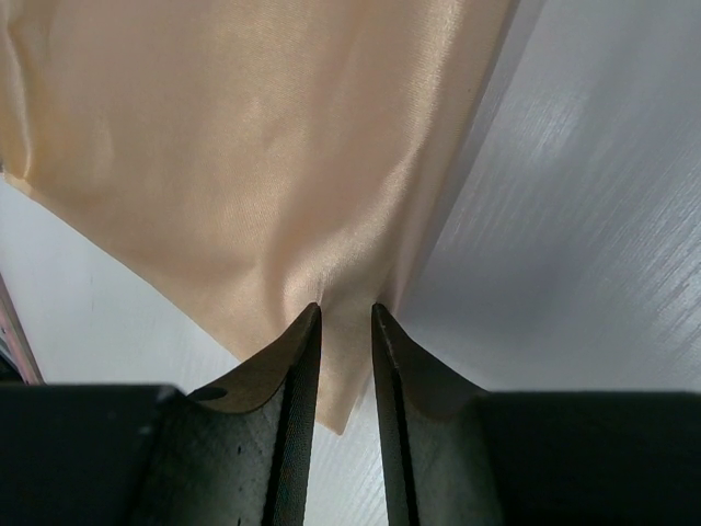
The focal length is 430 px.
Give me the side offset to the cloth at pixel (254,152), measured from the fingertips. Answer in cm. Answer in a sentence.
With respect to the gripper tips, the lateral displacement of the cloth at pixel (254,152) is 3.4 centimeters left.

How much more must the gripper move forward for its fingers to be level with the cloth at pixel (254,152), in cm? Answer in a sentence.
Moving straight along its axis, the tool tip reaches the level of the cloth at pixel (254,152) after 5.2 centimeters.

